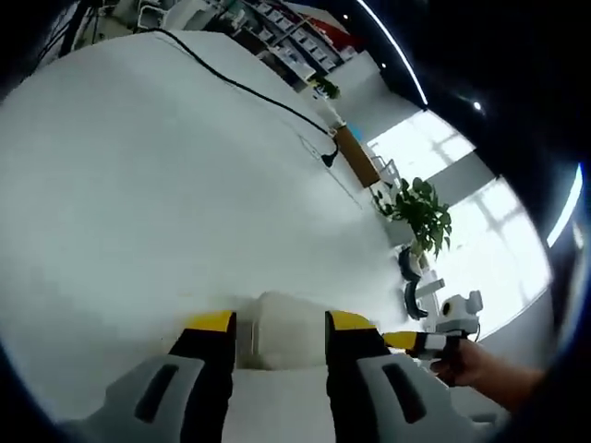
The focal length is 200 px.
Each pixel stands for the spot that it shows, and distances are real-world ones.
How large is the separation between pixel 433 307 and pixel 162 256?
2604 millimetres

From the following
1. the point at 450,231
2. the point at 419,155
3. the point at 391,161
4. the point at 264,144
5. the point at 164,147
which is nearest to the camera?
the point at 164,147

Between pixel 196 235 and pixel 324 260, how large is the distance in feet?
0.576

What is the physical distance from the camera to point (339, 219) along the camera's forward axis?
37.3 centimetres

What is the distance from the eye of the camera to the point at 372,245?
51.3 cm

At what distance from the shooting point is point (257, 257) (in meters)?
0.166

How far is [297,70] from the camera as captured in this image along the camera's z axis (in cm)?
236.7

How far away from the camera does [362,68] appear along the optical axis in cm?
383.4

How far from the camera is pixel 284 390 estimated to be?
0.115m

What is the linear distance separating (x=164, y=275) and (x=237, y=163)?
0.467 ft

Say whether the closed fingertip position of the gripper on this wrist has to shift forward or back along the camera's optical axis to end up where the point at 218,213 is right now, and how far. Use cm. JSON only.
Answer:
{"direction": "forward", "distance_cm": 2.9}

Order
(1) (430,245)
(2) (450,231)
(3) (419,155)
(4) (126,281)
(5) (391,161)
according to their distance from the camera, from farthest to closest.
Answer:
1. (3) (419,155)
2. (5) (391,161)
3. (1) (430,245)
4. (2) (450,231)
5. (4) (126,281)

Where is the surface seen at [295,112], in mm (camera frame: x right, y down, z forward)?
(17, -247, 386)

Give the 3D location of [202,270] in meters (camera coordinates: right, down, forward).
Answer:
(-0.057, 0.032, 0.121)

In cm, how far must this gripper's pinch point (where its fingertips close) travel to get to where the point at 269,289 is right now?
3.9

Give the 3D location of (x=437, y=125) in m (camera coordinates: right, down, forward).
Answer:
(3.104, -2.013, 2.772)

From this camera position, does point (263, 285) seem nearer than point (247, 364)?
No

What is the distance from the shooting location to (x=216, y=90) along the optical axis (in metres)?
0.233

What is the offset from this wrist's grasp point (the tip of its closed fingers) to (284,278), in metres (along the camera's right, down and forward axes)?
(0.000, 0.002, 0.057)

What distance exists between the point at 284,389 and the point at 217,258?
121mm

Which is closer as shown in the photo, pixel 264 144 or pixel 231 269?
pixel 231 269

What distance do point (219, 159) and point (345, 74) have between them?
5751 mm

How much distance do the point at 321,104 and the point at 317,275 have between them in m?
2.976

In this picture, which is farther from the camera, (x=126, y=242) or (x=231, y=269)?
(x=231, y=269)

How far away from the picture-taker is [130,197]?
9.6 centimetres

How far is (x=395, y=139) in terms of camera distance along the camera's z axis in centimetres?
346.8

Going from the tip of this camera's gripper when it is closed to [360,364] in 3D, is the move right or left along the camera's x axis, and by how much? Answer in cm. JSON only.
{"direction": "right", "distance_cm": 3.1}
